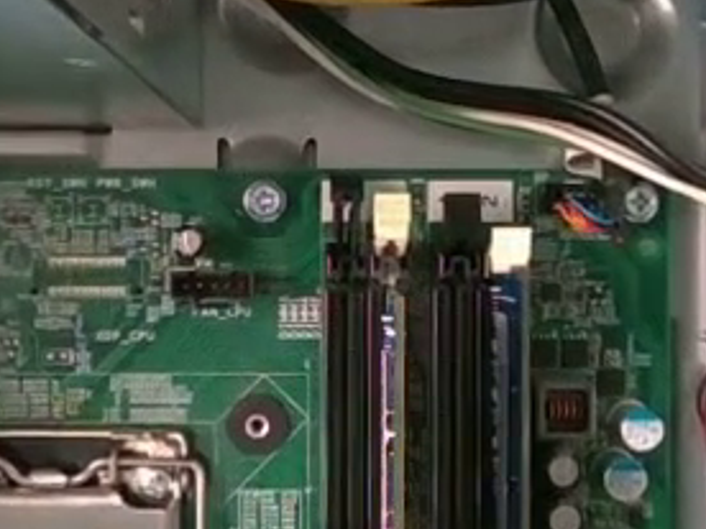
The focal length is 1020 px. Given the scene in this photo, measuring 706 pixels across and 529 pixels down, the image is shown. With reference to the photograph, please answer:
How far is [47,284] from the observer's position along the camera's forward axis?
0.195 metres

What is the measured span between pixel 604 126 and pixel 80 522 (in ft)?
0.404

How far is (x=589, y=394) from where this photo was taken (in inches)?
7.55

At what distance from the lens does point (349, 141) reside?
20.4 cm

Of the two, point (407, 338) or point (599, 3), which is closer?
point (407, 338)

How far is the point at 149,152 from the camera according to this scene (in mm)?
201

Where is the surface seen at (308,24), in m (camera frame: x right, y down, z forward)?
(-0.008, -0.044, 0.185)

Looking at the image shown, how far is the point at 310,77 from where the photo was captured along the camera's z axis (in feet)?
0.666

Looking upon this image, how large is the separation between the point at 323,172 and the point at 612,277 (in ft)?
0.195

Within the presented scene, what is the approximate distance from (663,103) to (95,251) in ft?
0.385

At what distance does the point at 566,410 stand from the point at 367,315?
43 mm

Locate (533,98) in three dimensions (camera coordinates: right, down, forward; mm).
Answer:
(34, -32, 194)

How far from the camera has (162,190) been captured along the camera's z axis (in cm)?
19.5

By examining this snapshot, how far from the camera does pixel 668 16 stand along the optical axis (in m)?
0.207

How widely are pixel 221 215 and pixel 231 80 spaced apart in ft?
0.095

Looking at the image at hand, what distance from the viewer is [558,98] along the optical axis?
19.3 cm

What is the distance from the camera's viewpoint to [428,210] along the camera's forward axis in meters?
0.188

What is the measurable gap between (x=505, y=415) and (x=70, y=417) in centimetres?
8.2

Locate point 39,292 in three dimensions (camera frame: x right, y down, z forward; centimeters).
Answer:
(-6.0, 0.5, 19.4)
